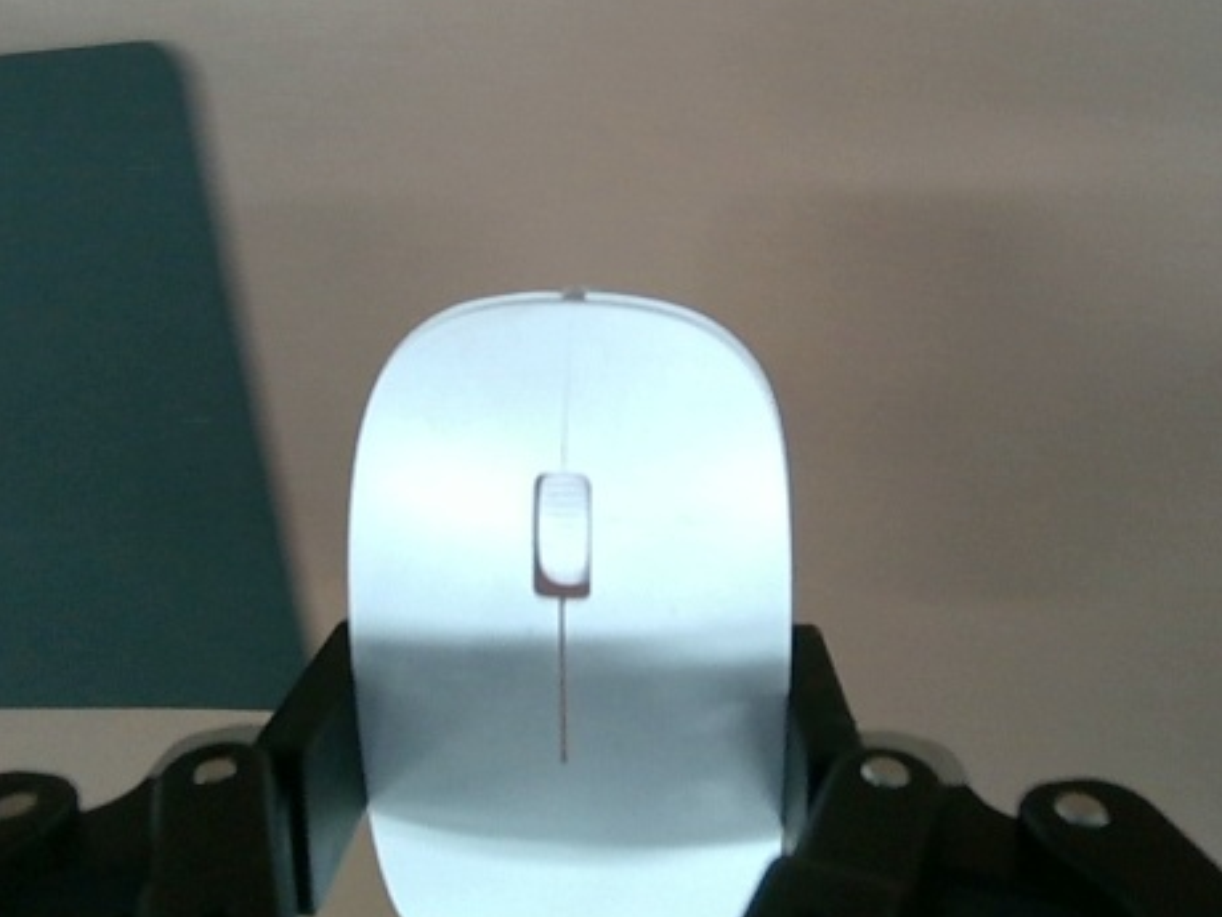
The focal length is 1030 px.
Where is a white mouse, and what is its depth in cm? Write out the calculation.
Position in the image: (569, 511)
Opposite edges: (351, 617), (790, 617)
Size in pixels = 790 - 351 = 439 px
Physical size ≈ 5.7 cm
Depth = focal length · physical size / size in pixels = 1030 · 5.7 / 439 = 13.4 cm
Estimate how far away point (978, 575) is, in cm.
29.4
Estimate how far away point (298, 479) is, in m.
0.304
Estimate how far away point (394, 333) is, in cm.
28.8
